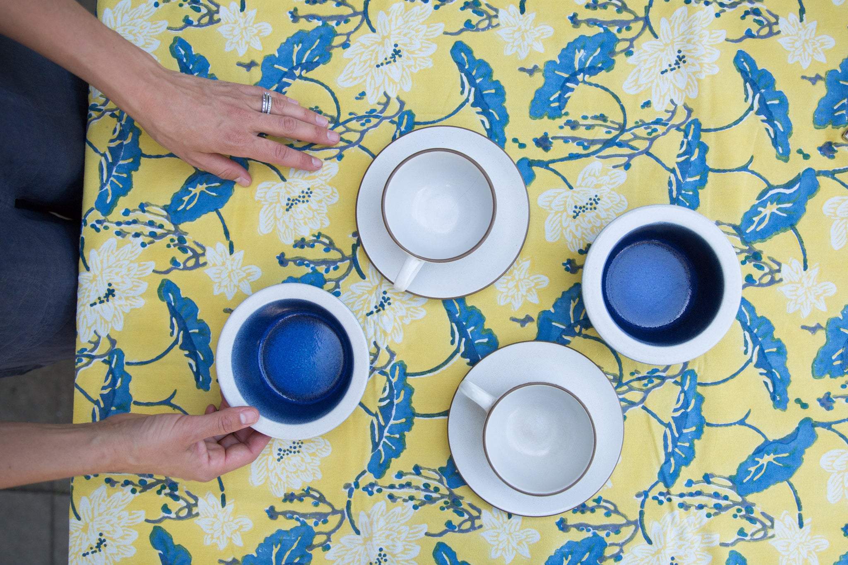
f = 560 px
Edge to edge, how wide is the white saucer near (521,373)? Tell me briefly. Approximately 149 millimetres.
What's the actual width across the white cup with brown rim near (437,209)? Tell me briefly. Around 94 millimetres across.
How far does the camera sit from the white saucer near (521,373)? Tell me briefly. Approximately 482 millimetres.
